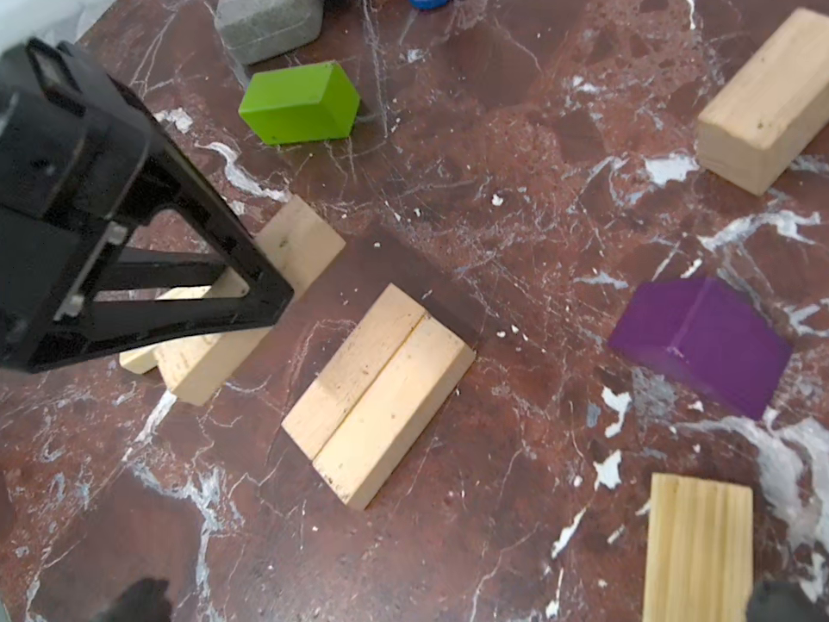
Operator: Looking from the camera, where would a wedge on the purple block located at (689, 329) stop it from drifting sideways into the lime-green brick located at (298, 103), left or right?
Robot: Left.
Operator: Would pulling the purple block located at (689, 329) to the left bring it closer to the centre of the photo?
Robot: Yes.
Operator: Towing the purple block located at (689, 329) and the lime-green brick located at (298, 103) away from the lens together, is the purple block located at (689, 329) the trailing one?
Robot: Yes.
